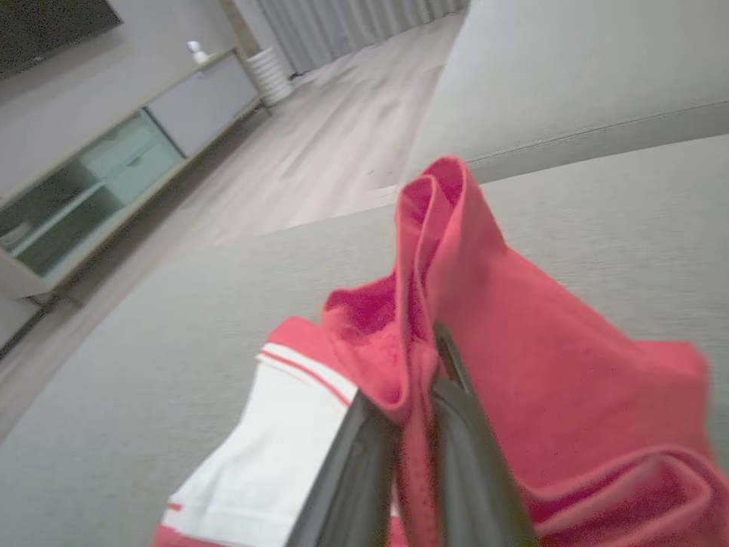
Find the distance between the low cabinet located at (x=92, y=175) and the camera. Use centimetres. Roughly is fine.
Around 194 cm.
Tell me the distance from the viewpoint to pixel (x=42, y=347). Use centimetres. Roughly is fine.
Around 174 cm.
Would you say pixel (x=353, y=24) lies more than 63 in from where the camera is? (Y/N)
Y.
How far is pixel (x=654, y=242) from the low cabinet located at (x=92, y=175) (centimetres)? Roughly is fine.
Around 231 cm.
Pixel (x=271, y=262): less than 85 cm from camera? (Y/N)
Y.
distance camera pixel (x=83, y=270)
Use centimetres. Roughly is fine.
Around 230 cm.
